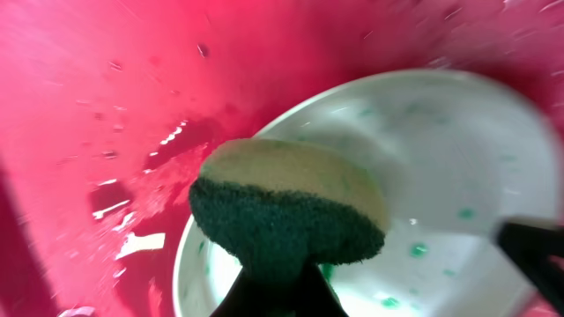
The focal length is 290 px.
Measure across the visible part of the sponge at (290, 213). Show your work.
Actual size ≈ 3.6 cm
Opposite edges: (265, 139), (306, 261)
Apparent size = √((306 - 265)² + (261 - 139)²) = 129 px
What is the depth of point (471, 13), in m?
0.114
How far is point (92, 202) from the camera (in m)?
0.116
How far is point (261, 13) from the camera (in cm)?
10.1
